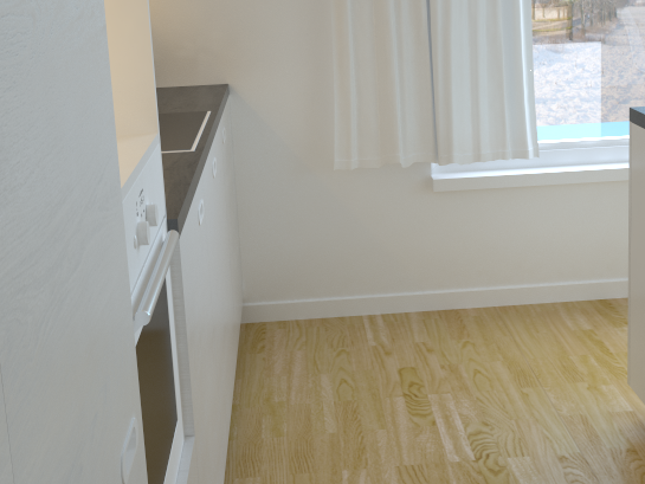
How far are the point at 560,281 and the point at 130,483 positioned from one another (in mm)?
3092

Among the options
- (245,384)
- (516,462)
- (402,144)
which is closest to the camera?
(516,462)

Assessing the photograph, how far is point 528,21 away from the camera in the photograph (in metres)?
3.88

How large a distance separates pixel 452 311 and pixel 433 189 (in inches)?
20.0

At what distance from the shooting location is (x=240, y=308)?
396cm

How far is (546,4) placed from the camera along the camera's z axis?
13.1ft

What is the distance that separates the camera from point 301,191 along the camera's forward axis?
4053 millimetres

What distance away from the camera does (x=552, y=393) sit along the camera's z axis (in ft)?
11.2

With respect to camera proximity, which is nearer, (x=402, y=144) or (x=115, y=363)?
(x=115, y=363)

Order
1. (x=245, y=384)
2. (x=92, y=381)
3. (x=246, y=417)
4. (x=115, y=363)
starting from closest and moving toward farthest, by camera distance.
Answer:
(x=92, y=381) → (x=115, y=363) → (x=246, y=417) → (x=245, y=384)

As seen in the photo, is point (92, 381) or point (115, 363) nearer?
point (92, 381)

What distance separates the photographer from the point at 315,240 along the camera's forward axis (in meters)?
4.11

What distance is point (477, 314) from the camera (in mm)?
4134

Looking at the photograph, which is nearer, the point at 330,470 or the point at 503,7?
the point at 330,470

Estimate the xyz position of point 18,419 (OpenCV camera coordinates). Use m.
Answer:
(-0.24, 0.14, 0.84)

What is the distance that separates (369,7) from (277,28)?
0.36 m

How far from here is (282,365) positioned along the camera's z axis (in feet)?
12.3

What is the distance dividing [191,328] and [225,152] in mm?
1465

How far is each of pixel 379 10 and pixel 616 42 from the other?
3.21 ft

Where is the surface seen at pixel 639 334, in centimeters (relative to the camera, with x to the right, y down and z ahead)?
(92, 27, 305)

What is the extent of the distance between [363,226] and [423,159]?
370 millimetres

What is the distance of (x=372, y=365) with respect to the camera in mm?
3707

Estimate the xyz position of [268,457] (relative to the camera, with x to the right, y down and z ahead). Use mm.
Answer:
(-156, 620, 3105)
